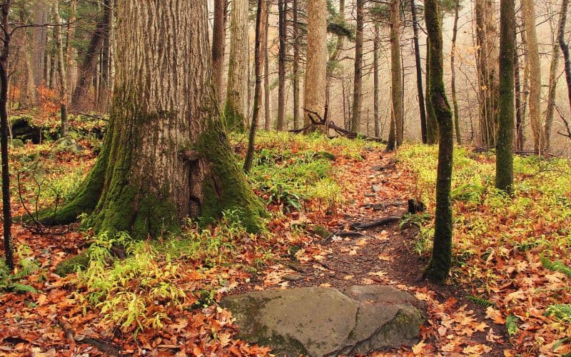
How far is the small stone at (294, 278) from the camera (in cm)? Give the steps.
Endpoints: (283, 277), (303, 277)
True size ≈ 25.6 cm
Size in the image = 303 - 283 = 20 px
Focal length ≈ 370 px
Distance = focal length × true size / size in the image = 370 × 25.6 / 20 = 473.6 cm
